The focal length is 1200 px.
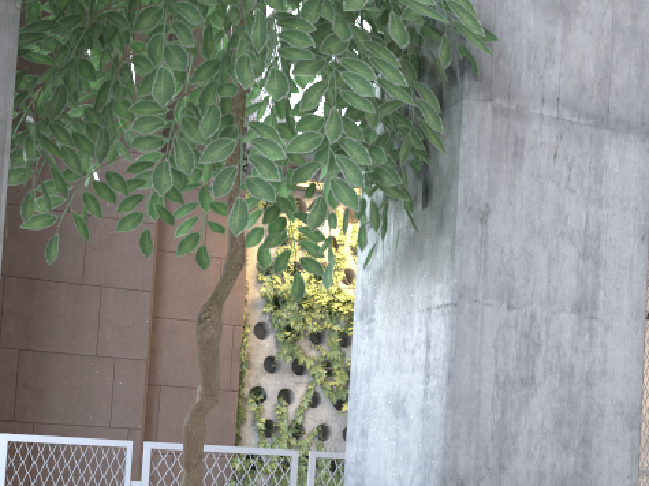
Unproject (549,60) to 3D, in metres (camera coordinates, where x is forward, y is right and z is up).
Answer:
(2.22, 0.41, 0.33)

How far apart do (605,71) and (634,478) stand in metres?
0.77

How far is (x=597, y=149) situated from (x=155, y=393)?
7.11 metres

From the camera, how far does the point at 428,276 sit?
7.22 ft

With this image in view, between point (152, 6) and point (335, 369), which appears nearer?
point (152, 6)

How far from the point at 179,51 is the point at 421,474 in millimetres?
837

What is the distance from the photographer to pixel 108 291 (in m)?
8.88

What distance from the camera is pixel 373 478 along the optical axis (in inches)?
91.8

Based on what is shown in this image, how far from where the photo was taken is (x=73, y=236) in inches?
349

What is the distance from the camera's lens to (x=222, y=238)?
30.7ft

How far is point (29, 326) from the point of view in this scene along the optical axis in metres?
8.66

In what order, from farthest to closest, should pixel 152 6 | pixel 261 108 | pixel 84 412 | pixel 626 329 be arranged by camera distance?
pixel 84 412 → pixel 261 108 → pixel 626 329 → pixel 152 6

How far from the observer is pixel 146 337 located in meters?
8.92

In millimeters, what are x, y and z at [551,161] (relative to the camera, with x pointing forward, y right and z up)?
(2190, 413, 149)

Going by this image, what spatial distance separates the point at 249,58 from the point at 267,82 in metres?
0.04

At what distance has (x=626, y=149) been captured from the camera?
88.6 inches

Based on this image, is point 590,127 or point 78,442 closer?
point 590,127

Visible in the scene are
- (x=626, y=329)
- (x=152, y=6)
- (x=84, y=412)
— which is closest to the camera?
(x=152, y=6)

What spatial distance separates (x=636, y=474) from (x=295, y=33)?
1.00m

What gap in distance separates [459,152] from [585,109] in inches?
10.9

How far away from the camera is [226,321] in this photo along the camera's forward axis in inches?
365

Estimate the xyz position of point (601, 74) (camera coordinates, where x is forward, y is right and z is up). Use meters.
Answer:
(2.25, 0.52, 0.32)

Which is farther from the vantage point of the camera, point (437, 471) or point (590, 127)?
point (590, 127)
